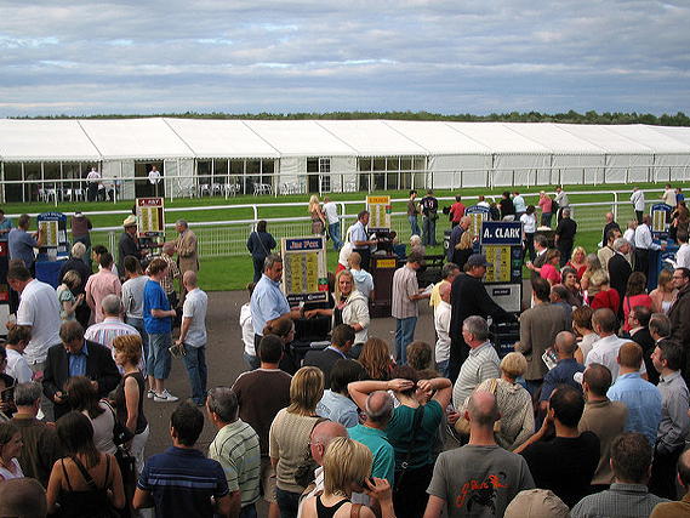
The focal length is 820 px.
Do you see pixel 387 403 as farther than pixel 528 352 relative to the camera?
No

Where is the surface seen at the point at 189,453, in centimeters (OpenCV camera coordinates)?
(-99, 124, 527)

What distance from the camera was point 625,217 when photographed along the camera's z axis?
3080 centimetres

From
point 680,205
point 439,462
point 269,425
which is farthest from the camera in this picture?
point 680,205

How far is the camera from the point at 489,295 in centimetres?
1067

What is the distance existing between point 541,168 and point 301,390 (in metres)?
45.8

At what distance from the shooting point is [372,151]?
45.2 meters

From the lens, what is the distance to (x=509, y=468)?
201 inches

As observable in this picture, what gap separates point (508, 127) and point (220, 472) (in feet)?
170

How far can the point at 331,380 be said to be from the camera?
645 cm

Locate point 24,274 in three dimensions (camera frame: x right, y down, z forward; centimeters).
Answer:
(-369, 18, 948)

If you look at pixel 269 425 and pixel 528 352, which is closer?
pixel 269 425

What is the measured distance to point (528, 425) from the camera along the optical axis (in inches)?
262

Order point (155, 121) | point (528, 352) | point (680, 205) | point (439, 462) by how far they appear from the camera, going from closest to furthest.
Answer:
1. point (439, 462)
2. point (528, 352)
3. point (680, 205)
4. point (155, 121)

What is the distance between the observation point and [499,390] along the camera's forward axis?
6.70 metres

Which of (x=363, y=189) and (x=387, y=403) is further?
(x=363, y=189)

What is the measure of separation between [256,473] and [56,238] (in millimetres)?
11740

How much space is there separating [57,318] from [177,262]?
7042 mm

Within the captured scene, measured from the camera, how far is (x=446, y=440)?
30.6ft

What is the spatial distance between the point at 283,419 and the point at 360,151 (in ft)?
130

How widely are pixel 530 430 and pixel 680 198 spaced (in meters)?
21.0

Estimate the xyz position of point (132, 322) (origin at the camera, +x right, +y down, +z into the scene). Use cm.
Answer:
(-300, 89, 1163)

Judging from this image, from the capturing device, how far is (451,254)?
17958mm
